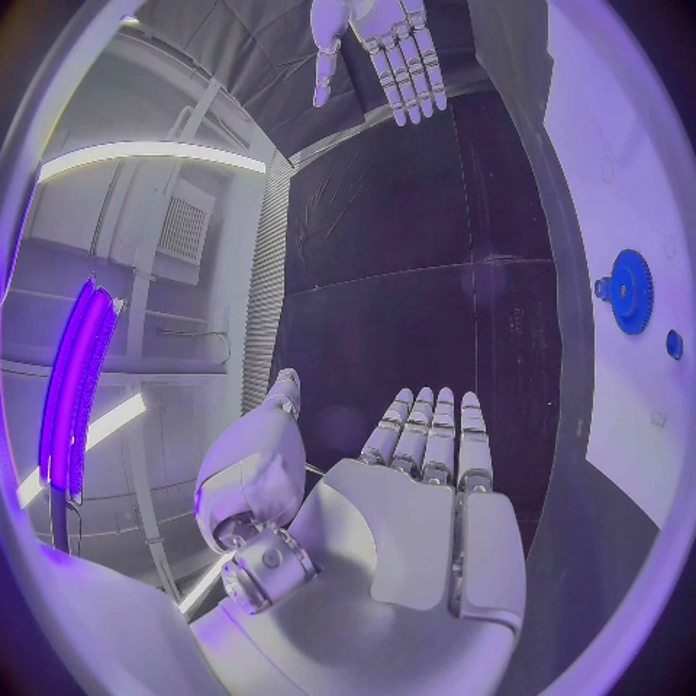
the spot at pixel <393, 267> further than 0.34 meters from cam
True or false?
True.
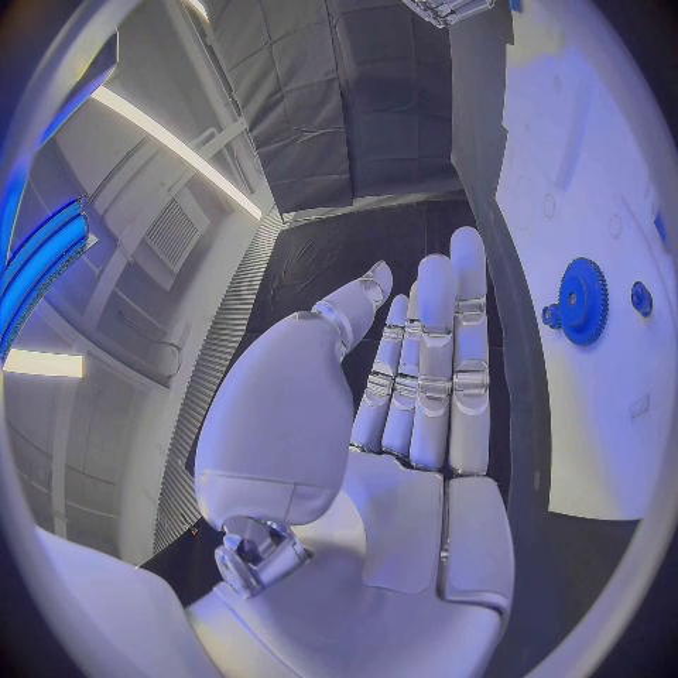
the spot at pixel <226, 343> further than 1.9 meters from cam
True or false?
False.
